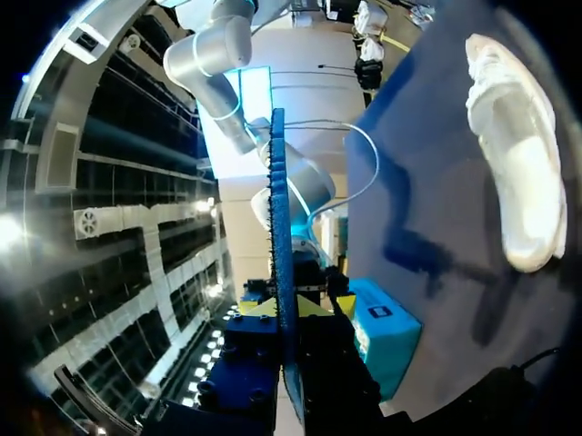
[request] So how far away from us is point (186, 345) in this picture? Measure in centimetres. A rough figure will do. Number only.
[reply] 442
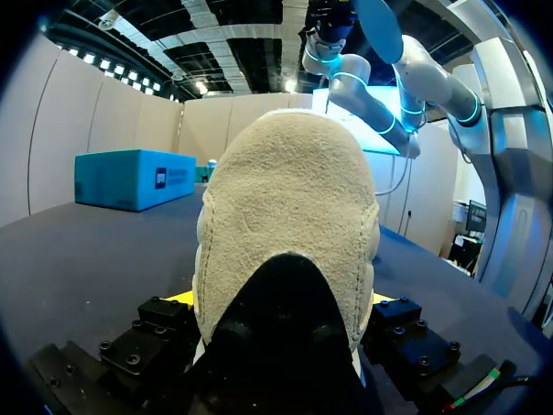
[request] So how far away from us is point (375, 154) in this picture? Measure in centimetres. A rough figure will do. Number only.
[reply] 193
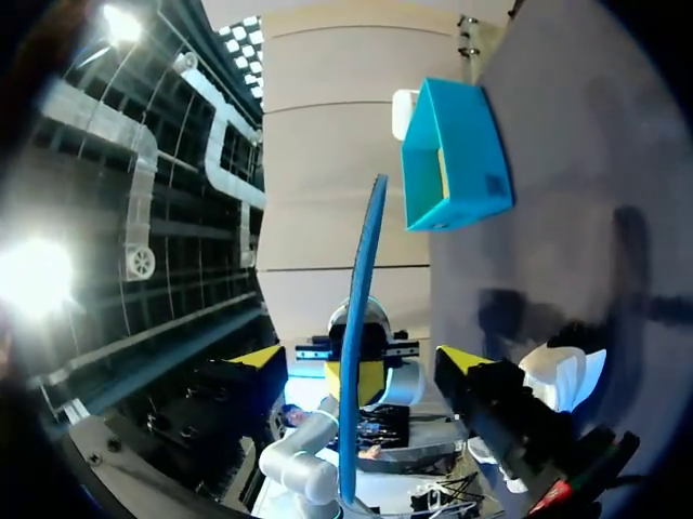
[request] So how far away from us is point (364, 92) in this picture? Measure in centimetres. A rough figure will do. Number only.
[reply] 150
